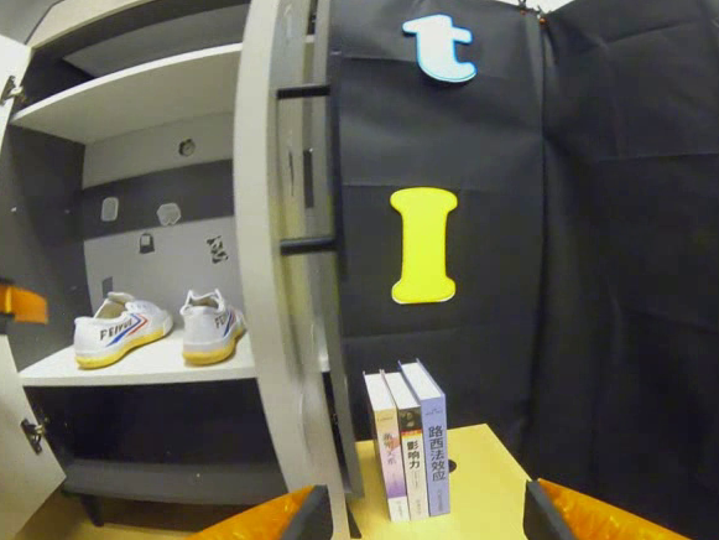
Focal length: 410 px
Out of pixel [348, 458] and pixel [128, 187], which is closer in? pixel [348, 458]
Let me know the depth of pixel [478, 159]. roughly 91.8 centimeters
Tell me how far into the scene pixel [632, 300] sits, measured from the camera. roughly 67.5 centimeters
